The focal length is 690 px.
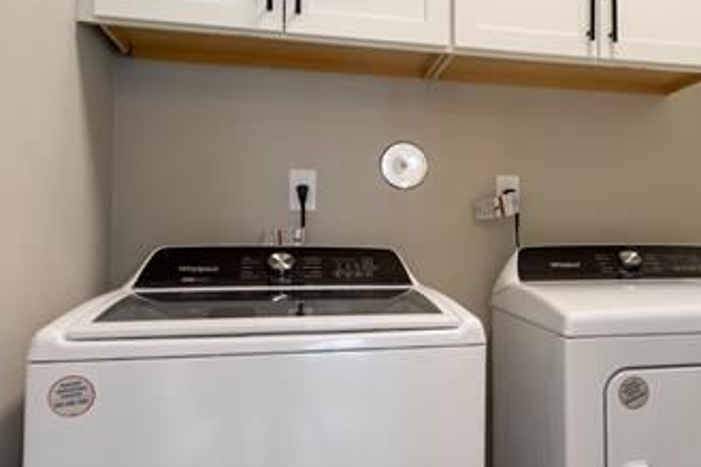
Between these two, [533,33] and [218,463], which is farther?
[533,33]

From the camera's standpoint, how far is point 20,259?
1.41 meters

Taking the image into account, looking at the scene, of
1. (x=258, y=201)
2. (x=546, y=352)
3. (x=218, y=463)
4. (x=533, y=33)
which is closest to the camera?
(x=218, y=463)

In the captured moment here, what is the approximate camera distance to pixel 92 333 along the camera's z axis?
112 centimetres

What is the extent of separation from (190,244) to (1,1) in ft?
2.73

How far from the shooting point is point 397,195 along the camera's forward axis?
6.80 ft

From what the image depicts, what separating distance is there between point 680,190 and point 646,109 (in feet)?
0.95

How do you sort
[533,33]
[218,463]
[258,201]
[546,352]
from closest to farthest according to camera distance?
[218,463], [546,352], [533,33], [258,201]

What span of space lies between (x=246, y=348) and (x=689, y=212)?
1.64 m

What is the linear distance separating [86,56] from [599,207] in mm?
1434

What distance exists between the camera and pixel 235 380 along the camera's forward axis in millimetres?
1098

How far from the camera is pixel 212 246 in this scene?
1925 mm

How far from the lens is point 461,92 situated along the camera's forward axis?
2105 millimetres

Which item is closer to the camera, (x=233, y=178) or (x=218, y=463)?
(x=218, y=463)

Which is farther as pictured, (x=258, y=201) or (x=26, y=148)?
(x=258, y=201)

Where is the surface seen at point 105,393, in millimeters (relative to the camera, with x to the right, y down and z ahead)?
(-339, 240, 1094)

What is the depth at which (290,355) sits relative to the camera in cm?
111

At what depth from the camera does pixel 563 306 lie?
1.29 meters

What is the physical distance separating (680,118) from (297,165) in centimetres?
124

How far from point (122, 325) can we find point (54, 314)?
51 centimetres

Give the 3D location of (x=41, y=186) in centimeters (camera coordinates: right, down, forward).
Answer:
(-56, -8, 150)

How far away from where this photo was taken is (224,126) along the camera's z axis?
2080 mm
